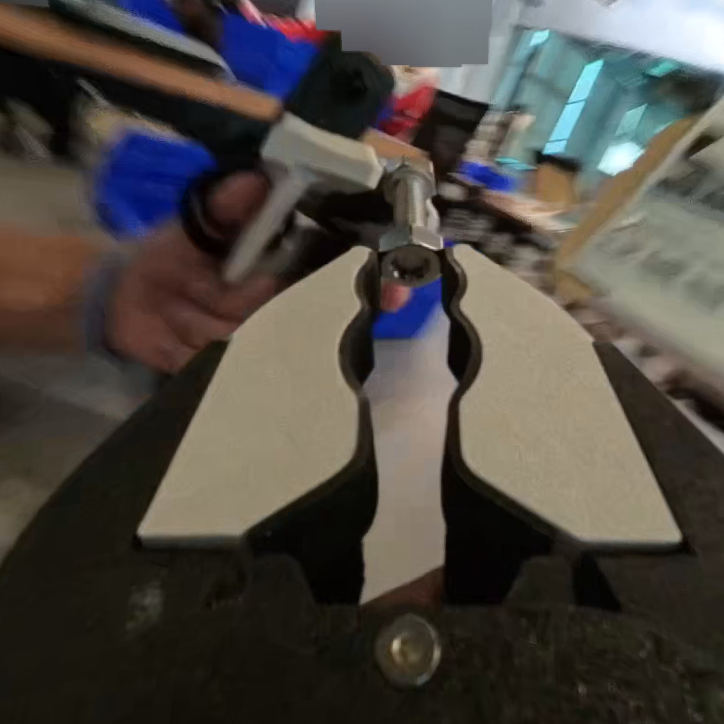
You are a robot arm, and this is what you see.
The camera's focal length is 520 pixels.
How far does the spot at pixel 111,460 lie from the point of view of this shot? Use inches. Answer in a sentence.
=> It's roughly 3.1 inches from the lens.
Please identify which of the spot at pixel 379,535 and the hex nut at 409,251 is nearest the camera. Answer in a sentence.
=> The hex nut at 409,251 is nearer the lens.
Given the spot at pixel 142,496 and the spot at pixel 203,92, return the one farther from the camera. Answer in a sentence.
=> It's the spot at pixel 203,92.
